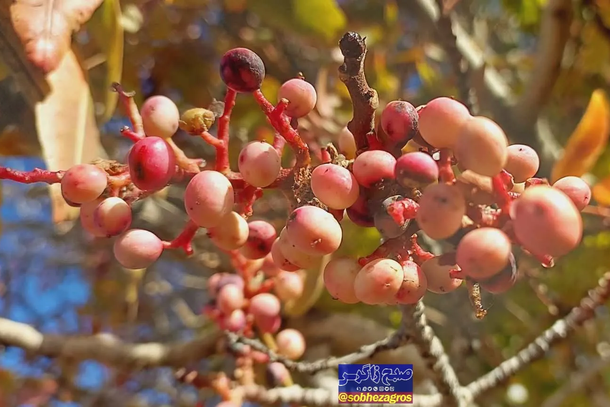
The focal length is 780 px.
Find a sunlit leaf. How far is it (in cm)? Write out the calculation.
Pixel: (67, 126)
Endpoints: (63, 220), (70, 51)
Apparent size = √((70 − 63)² + (220 − 51)²) = 169 px
Actual size ≈ 3.3 cm
Depth = focal length × actual size ÷ apparent size = 780 × 3.3 ÷ 169 = 15.2 cm
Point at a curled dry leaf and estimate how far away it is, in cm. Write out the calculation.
Pixel: (586, 139)
Endpoints: (559, 179), (606, 98)
Apparent size = √((606 − 559)² + (179 − 98)²) = 94 px
Actual size ≈ 2.2 cm
Depth = focal length × actual size ÷ apparent size = 780 × 2.2 ÷ 94 = 18.3 cm
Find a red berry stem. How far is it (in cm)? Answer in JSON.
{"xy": [19, 174], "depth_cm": 10.4}
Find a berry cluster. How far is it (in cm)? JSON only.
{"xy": [349, 179], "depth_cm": 10.3}
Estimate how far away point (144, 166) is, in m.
0.103
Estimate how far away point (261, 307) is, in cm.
16.8
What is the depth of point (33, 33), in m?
0.126
